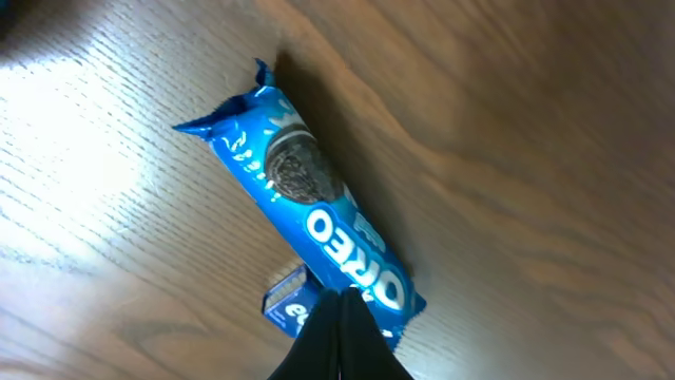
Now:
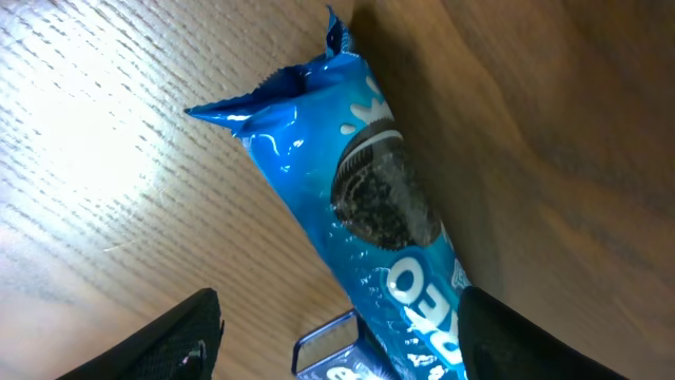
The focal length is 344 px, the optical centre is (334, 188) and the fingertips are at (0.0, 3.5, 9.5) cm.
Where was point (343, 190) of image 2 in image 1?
[270, 168]
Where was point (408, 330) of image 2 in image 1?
[329, 262]
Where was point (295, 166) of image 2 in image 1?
[240, 155]
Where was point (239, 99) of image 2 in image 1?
[203, 119]
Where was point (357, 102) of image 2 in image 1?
[273, 115]
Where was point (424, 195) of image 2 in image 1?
[329, 171]
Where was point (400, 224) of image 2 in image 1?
[310, 187]
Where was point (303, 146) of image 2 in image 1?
[243, 143]
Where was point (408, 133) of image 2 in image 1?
[325, 131]
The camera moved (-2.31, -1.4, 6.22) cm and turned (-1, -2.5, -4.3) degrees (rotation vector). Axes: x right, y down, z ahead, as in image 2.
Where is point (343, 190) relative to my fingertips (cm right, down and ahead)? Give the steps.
Match in image 1: (270, 168)
Lens distortion: small
Corrected for the turn = (270, 168) rotated by (1, 2.5, 4.3) degrees = (287, 158)
Shift in x = 287 − 343 = -56 px
Pixels from centre = 287 − 334 = -47 px
Depth = (focal length × move right − pixels from centre × move ahead) ÷ shift = (344 × (-2.31) − (-47) × 6.22) ÷ (-56) = (-794.64 − (-292.34)) ÷ (-56) = -502.3 ÷ (-56) = 9.0 cm
Right of the camera = (x − centre x) × depth ÷ focal length = (343 − 334) × 9.0 ÷ 344 = 0.2 cm
Down from the camera = (y − centre y) × depth ÷ focal length = (190 − 188) × 9.0 ÷ 344 = 0.1 cm
From the fingertips = (right, down, depth) − fingertips = (0.2, 0.1, 9.0) − (0.0, 3.5, 9.5) = (0.2, -3.4, -0.5) cm
Between the fingers? no
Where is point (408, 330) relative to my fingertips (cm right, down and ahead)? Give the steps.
Match in image 1: (329, 262)
Lens distortion: small
Corrected for the turn = (329, 262) rotated by (1, 2.5, 4.3) degrees = (339, 256)
Shift in y = 256 − 330 = -74 px
Pixels from centre = 256 − 188 = 68 px
Depth = (focal length × move down − pixels from centre × move ahead) ÷ shift = (344 × (-1.4) − 68 × 6.22) ÷ (-74) = (-481.6 − 422.96) ÷ (-74) = -904.56 ÷ (-74) = 12.2 cm
Right of the camera = (x − centre x) × depth ÷ focal length = (408 − 334) × 12.2 ÷ 344 = 2.6 cm
Down from the camera = (y − centre y) × depth ÷ focal length = (330 − 188) × 12.2 ÷ 344 = 5.0 cm
From the fingertips = (right, down, depth) − fingertips = (2.6, 5.0, 12.2) − (0.0, 3.5, 9.5) = (2.6, 1.5, 2.7) cm
Between the fingers? no
